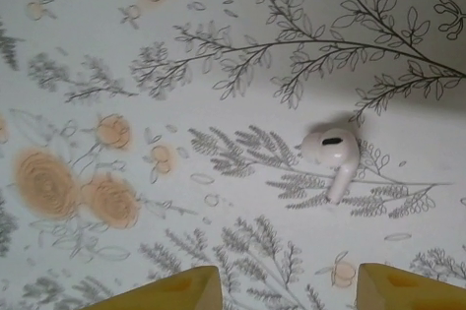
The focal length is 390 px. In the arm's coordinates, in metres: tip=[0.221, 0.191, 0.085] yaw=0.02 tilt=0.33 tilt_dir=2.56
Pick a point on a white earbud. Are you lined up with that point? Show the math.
White earbud: at (333, 148)
Where the gripper would land: (331, 181)
Error right in the picture ≈ 0.002 m
Error up in the picture ≈ 0.017 m
Picture right, in the arm's axes = (cos(yaw), sin(yaw)) = (cos(0.02), sin(0.02)) = (1.000, 0.020)
Picture up, in the arm's axes = (-sin(yaw), cos(yaw)) = (-0.020, 1.000)
Move = error right * picture right + error up * picture up = 0.002 * (1.000, 0.020) + 0.017 * (-0.020, 1.000) = (0.002, 0.017) m
New position = tip + move = (0.221, 0.191) + (0.002, 0.017) = (0.223, 0.208) m
Length of the move = sqrt(0.002^2 + 0.017^2) = 0.017 m
Lined up (within 0.02 m)? 0.017 < 0.02, so yes
